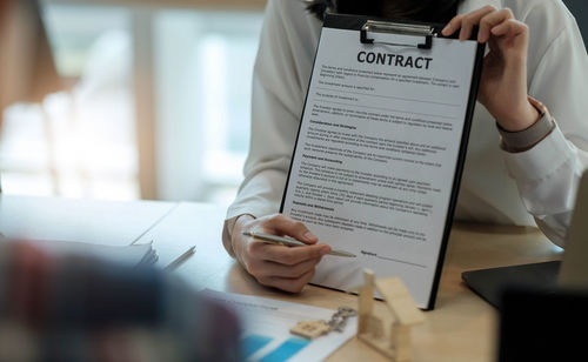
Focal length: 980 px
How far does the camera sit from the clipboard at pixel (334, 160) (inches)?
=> Its depth is about 44.9 in.
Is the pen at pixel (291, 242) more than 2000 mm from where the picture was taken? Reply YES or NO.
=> NO
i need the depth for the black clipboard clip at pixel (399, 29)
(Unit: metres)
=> I'd estimate 1.128 m.
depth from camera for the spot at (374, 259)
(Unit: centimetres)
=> Roughly 110.1 cm.
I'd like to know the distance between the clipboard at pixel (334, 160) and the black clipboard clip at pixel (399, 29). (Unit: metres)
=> Best guess: 0.167 m.
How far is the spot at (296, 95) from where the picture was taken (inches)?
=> About 55.1 in from the camera.
